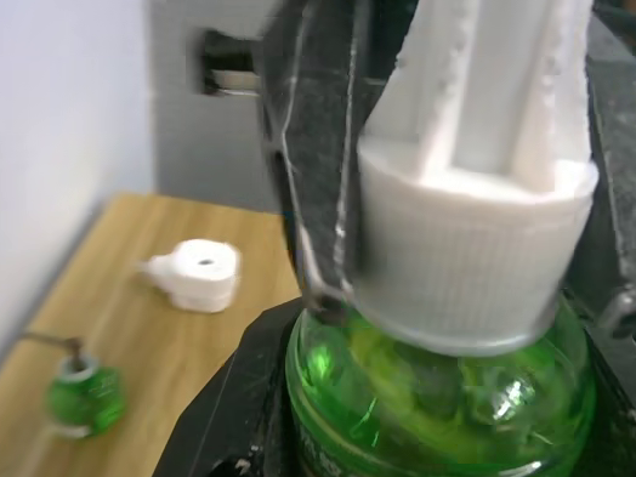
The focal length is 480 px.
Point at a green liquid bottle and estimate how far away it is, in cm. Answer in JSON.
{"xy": [437, 456], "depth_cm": 5.6}
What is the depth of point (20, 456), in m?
0.303
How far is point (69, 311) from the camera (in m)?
0.395
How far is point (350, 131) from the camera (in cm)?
5.7
